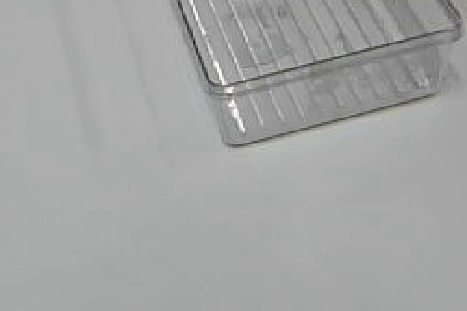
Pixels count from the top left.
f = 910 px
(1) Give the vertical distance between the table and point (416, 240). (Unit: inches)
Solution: About 0.0 inches
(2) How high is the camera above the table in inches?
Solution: About 14.0 inches
